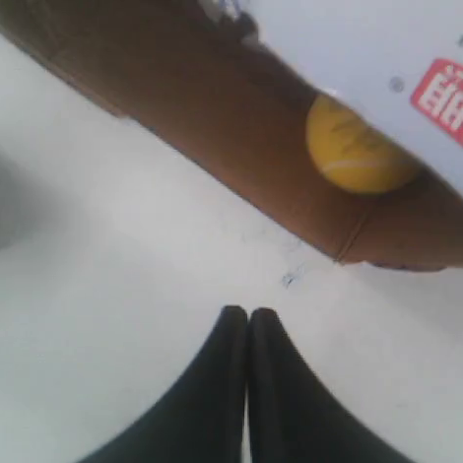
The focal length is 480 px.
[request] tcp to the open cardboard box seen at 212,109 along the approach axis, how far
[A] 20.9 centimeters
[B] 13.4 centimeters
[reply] [B]
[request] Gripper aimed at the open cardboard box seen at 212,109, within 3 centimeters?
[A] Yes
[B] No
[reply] [B]
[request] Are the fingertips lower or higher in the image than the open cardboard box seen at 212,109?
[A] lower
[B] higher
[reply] [A]
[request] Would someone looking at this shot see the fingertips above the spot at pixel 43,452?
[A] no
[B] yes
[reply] [B]
